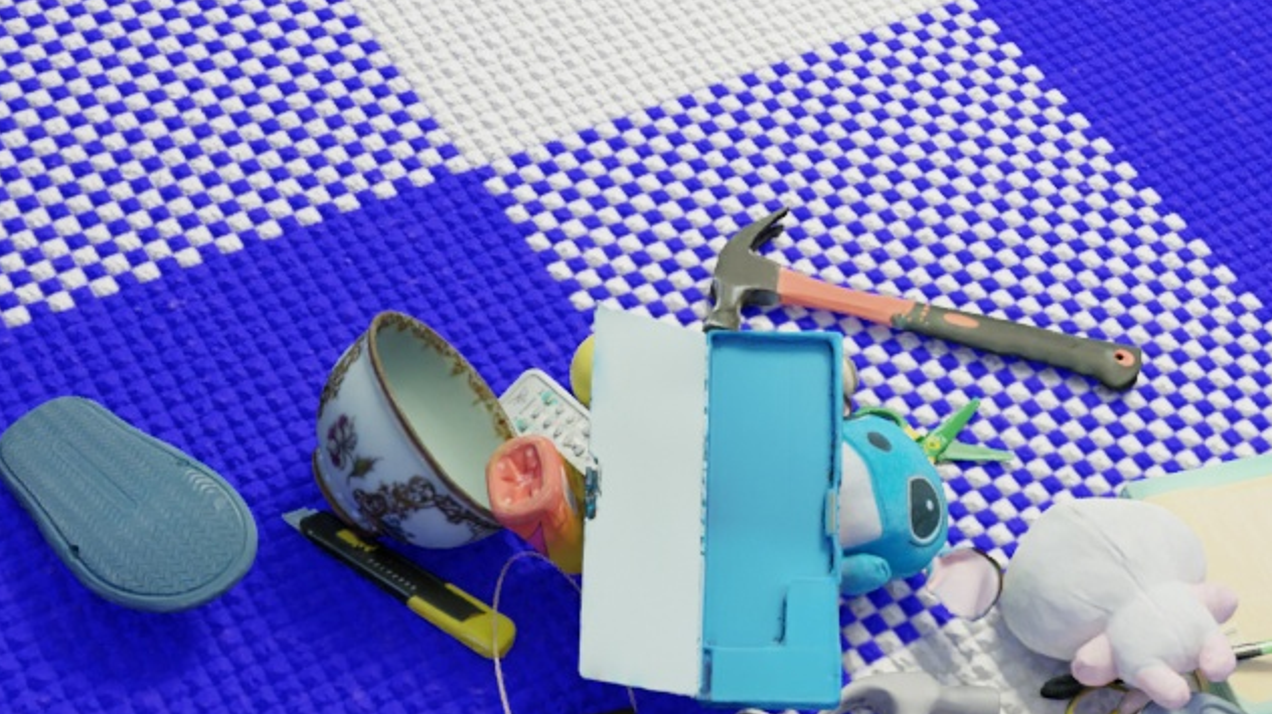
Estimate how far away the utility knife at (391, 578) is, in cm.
119.0
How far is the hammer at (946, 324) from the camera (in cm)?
138.6
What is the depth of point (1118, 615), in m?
1.157
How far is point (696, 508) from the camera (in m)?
1.122
